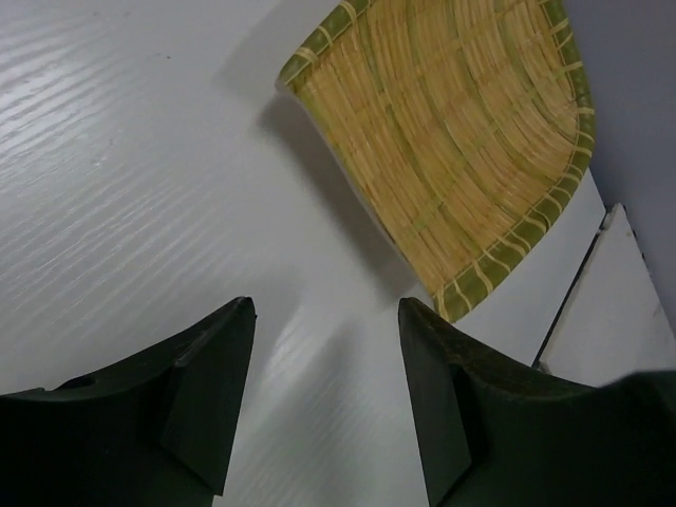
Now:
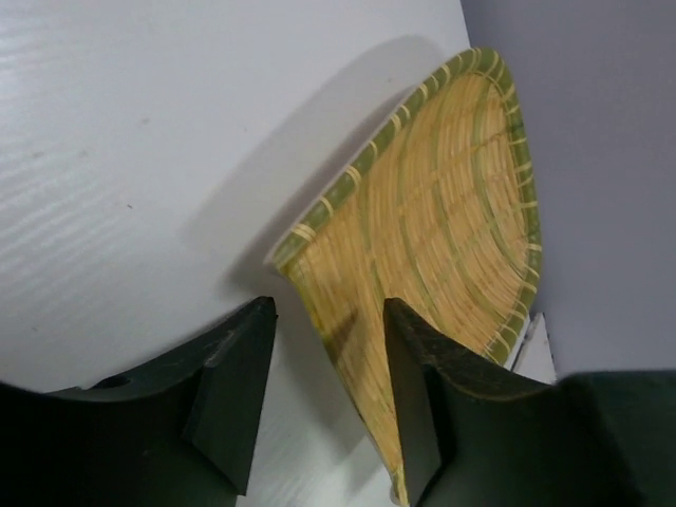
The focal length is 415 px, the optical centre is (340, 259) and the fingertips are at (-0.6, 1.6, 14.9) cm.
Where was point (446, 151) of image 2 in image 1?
[466, 18]
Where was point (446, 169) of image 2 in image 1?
[469, 37]
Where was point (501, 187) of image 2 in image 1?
[537, 53]
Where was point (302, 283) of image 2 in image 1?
[313, 104]
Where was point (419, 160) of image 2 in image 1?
[434, 23]
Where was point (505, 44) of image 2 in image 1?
out of view
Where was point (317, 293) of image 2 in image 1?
[329, 115]
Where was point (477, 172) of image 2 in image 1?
[508, 40]
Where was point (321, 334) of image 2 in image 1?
[337, 152]
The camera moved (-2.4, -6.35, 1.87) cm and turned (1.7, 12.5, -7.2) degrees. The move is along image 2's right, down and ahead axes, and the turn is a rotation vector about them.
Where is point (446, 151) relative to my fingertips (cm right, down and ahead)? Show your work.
In image 1: (466, 18)
Lens distortion: small
Corrected for the turn = (466, 18) rotated by (-1.7, -12.5, 7.2) degrees = (397, 56)
Shift in y = 56 − 151 = -95 px
Pixels from centre = 56 − 259 = -203 px
Depth = (focal length × move down − pixels from centre × move ahead) ÷ shift = (415 × (-6.35) − (-203) × 1.87) ÷ (-95) = (-2635.25 − (-379.61)) ÷ (-95) = -2255.64 ÷ (-95) = 23.7 cm
Right of the camera = (x − centre x) × depth ÷ focal length = (446 − 340) × 23.7 ÷ 415 = 6.1 cm
Down from the camera = (y − centre y) × depth ÷ focal length = (151 − 259) × 23.7 ÷ 415 = -6.2 cm
From the fingertips = (right, down, depth) − fingertips = (6.1, -6.2, 23.7) − (-0.6, 1.6, 14.9) = (6.7, -7.8, 8.8) cm
Is that point where the fingertips would close? no
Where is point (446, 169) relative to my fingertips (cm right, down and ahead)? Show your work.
In image 1: (469, 37)
Lens distortion: small
Corrected for the turn = (469, 37) rotated by (-1.7, -12.5, 7.2) degrees = (398, 74)
Shift in y = 74 − 169 = -95 px
Pixels from centre = 74 − 259 = -185 px
Depth = (focal length × move down − pixels from centre × move ahead) ÷ shift = (415 × (-6.35) − (-185) × 1.87) ÷ (-95) = (-2635.25 − (-345.95)) ÷ (-95) = -2289.3 ÷ (-95) = 24.1 cm
Right of the camera = (x − centre x) × depth ÷ focal length = (446 − 340) × 24.1 ÷ 415 = 6.2 cm
Down from the camera = (y − centre y) × depth ÷ focal length = (169 − 259) × 24.1 ÷ 415 = -5.2 cm
From the fingertips = (right, down, depth) − fingertips = (6.2, -5.2, 24.1) − (-0.6, 1.6, 14.9) = (6.8, -6.8, 9.2) cm
Is that point where the fingertips would close? no
